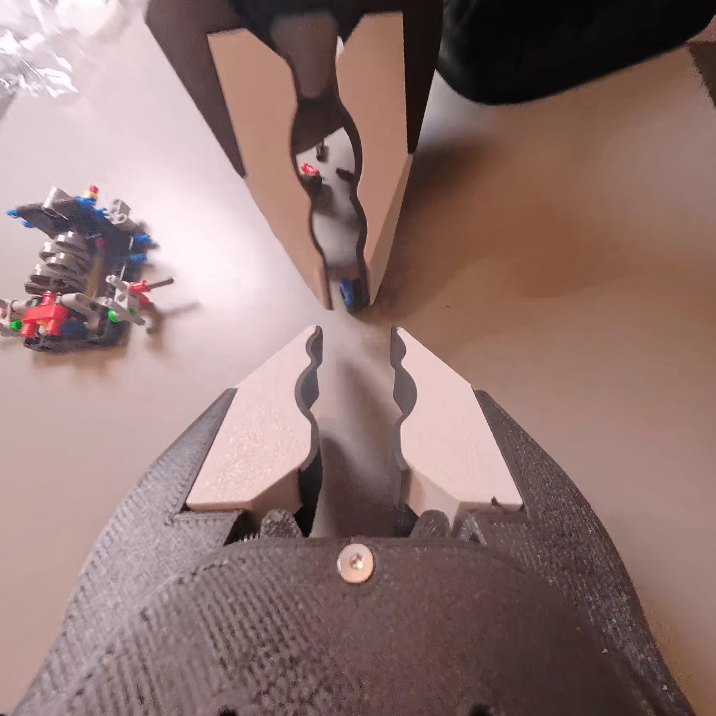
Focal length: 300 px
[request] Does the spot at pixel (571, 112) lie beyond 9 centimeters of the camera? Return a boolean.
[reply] true
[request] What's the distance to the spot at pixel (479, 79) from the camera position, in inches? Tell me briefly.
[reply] The spot at pixel (479, 79) sits 7.9 inches from the camera.
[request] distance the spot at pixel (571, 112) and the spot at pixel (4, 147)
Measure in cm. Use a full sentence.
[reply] In the real scene, the spot at pixel (571, 112) and the spot at pixel (4, 147) are separated by 46.7 centimeters, point to point.
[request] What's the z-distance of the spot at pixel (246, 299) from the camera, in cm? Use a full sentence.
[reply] The spot at pixel (246, 299) has a depth from the camera of 18.4 centimeters.
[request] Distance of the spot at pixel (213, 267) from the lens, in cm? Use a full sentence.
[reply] From the viewpoint of this photo, the spot at pixel (213, 267) is 19.6 centimeters away.
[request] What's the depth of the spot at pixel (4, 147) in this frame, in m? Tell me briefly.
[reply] The spot at pixel (4, 147) sits 0.272 meters from the camera.
